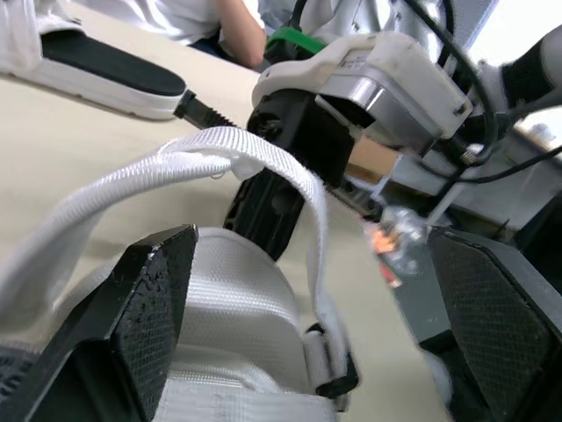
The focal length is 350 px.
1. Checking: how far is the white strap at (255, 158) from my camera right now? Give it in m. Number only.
0.09
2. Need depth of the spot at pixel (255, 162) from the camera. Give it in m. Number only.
0.10
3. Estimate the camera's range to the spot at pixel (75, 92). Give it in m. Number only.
0.30
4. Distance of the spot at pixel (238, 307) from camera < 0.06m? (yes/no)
No.
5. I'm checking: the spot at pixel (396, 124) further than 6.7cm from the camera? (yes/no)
Yes.
